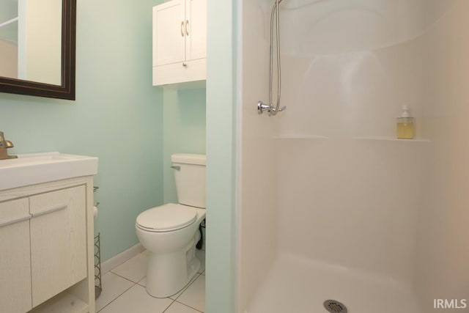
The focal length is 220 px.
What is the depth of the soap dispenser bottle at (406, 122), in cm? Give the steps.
Opposite edges: (405, 105), (405, 139)
True span ≈ 19.7 cm
Apparent span = 139 - 105 = 34 px
Depth = focal length · true span / apparent span = 220 · 19.7 / 34 = 127.5 cm
